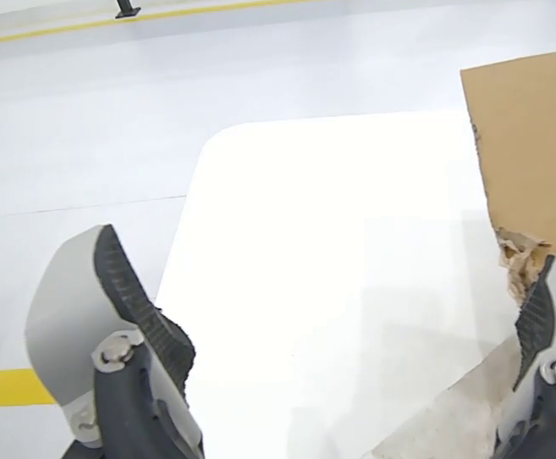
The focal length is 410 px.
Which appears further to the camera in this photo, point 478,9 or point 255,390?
point 478,9

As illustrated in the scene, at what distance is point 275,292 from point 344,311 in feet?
0.188

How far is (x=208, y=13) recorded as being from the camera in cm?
260.0

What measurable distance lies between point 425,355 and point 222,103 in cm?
178.4

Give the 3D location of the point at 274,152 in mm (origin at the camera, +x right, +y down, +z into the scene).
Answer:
(-3, -82, 440)

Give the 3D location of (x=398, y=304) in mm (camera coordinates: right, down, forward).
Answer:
(90, 57, 297)

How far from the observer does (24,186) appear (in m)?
1.717

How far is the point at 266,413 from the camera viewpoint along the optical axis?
0.875 ft

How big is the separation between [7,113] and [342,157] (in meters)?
2.254

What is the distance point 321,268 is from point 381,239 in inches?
2.31

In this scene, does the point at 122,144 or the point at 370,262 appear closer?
the point at 370,262

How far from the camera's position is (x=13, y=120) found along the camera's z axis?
2.079 meters

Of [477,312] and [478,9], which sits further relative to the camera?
[478,9]

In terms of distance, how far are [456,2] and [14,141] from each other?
95.85 inches

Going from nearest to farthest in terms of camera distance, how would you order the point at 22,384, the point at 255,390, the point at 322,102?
the point at 255,390 → the point at 22,384 → the point at 322,102

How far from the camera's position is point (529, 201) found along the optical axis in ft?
0.421

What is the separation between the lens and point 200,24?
8.237ft

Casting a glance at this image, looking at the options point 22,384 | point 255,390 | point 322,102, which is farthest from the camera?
point 322,102

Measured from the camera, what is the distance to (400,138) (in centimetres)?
42.2

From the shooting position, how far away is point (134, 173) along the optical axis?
1653mm

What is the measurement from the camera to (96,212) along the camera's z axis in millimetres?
1543

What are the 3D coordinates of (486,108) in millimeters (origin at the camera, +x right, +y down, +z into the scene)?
(89, -53, 165)

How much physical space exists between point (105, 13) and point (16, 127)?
122.3cm
